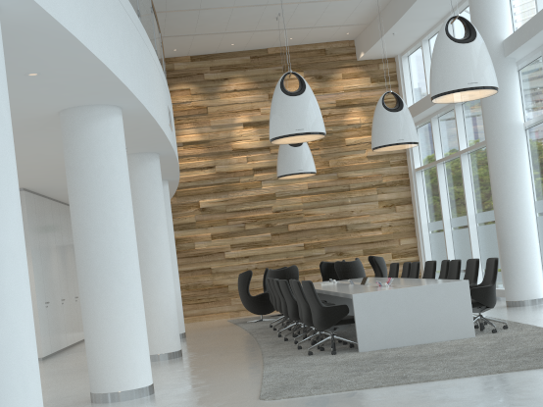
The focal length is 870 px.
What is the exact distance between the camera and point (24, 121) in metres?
9.66

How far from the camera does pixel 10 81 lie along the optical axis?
783 cm

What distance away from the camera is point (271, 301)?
1796 centimetres

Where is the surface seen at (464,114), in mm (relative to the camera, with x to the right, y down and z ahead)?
(4208, -1944, 18958)

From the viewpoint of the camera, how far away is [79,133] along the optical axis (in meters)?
9.18

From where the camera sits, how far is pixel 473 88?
10.8 metres

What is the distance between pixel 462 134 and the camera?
1897 cm

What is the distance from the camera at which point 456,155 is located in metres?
19.2

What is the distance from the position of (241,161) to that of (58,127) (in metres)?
12.0

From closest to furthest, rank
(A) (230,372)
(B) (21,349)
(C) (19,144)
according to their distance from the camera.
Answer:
(B) (21,349)
(A) (230,372)
(C) (19,144)

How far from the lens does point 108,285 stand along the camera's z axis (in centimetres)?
906

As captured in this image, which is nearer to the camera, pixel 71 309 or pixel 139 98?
pixel 139 98

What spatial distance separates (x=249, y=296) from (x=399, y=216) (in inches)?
215

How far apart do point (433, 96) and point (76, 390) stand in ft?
18.8

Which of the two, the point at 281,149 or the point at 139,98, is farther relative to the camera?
the point at 281,149

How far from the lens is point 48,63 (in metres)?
7.34

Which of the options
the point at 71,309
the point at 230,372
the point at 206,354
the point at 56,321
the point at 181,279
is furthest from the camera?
the point at 181,279

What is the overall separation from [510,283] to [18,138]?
28.2ft

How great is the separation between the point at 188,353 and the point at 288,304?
68.2 inches

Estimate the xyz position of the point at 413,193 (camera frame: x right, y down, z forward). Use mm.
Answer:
(3625, -248, 22157)

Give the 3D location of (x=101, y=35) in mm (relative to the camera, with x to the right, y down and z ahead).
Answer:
(-1455, -1433, 7589)

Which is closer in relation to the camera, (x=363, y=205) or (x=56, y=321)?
(x=56, y=321)

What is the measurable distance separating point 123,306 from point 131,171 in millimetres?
4255
